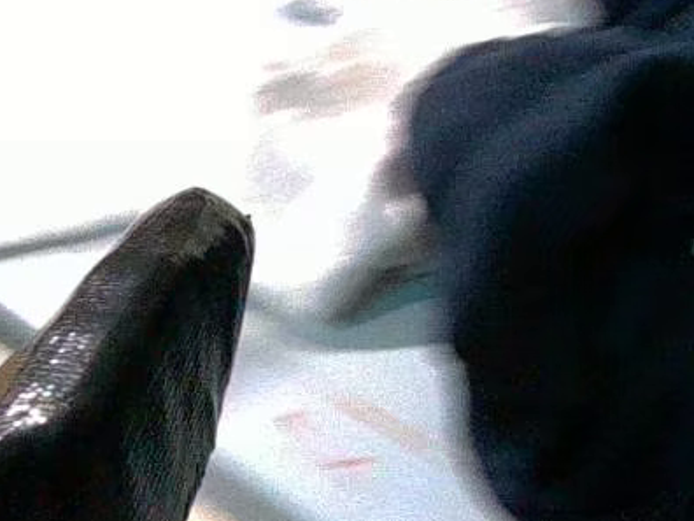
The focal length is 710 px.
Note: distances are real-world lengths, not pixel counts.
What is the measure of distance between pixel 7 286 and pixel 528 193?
18.6cm

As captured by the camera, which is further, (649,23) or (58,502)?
(649,23)

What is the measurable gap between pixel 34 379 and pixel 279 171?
0.508ft

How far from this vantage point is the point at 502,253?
0.107m

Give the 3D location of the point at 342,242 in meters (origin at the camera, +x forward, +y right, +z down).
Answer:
(0.207, -0.001, -0.005)

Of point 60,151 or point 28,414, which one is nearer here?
point 28,414

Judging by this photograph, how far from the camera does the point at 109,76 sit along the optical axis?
332mm

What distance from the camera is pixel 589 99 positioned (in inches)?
4.02

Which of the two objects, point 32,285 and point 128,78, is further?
point 128,78

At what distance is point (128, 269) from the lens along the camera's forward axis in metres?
0.076

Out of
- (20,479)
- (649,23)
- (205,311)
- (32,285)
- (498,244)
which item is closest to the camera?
(20,479)

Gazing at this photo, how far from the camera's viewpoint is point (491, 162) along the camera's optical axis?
0.362ft

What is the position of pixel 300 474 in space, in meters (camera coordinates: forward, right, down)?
(0.182, -0.011, 0.053)

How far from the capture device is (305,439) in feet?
0.621

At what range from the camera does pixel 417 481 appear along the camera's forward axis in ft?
0.587

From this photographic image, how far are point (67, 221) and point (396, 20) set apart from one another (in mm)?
133

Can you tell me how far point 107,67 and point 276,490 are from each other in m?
0.234

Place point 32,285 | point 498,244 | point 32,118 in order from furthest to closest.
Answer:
point 32,118 > point 32,285 > point 498,244

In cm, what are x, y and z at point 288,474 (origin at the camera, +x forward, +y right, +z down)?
(18.2, -1.4, 5.3)

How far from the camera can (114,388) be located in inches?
2.52

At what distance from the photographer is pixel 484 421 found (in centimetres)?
13.7

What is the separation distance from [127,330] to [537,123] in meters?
0.070

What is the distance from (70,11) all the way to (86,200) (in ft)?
0.577
